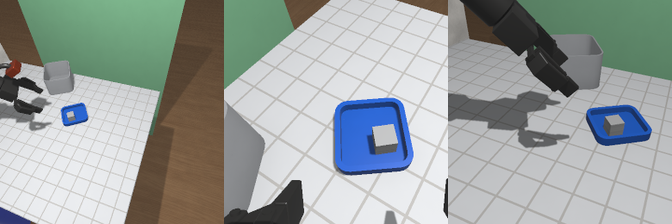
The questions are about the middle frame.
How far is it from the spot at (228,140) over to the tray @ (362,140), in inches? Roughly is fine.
6 in
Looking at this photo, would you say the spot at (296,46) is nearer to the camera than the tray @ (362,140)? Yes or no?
no
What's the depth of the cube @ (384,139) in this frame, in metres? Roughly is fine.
0.24 m
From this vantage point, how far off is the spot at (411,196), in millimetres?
222 mm
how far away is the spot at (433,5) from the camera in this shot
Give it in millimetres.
1702 mm
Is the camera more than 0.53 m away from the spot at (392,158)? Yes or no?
no
